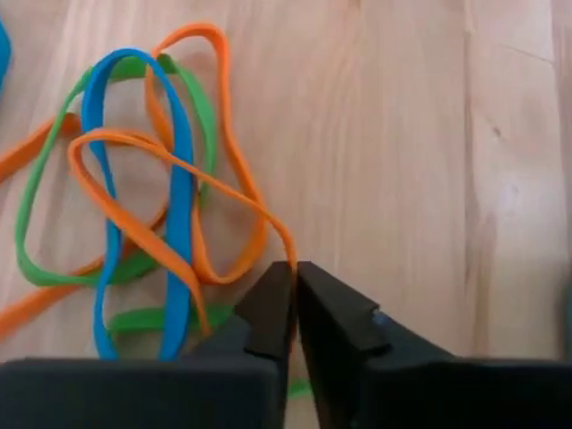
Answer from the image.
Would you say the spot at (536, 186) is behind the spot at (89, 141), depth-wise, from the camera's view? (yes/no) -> yes
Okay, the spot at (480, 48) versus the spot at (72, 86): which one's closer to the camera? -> spot at (72, 86)
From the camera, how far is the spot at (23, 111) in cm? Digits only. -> 9.8
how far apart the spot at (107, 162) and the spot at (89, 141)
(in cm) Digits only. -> 0.9
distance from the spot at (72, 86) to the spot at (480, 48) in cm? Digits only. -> 15.4
